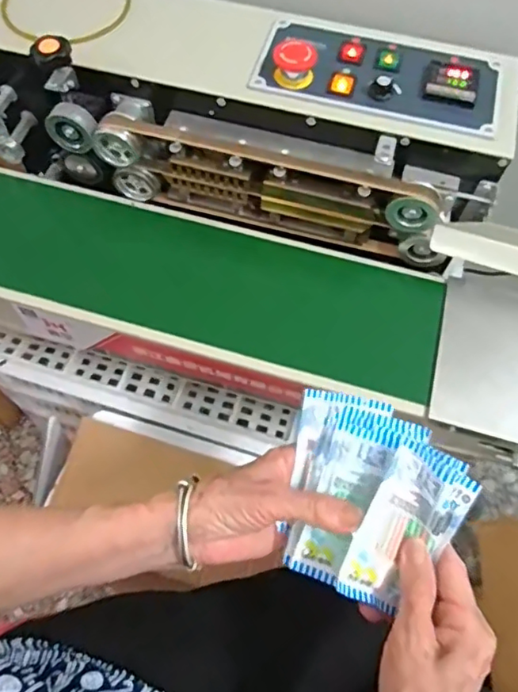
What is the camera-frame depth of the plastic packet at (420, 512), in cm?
34.8
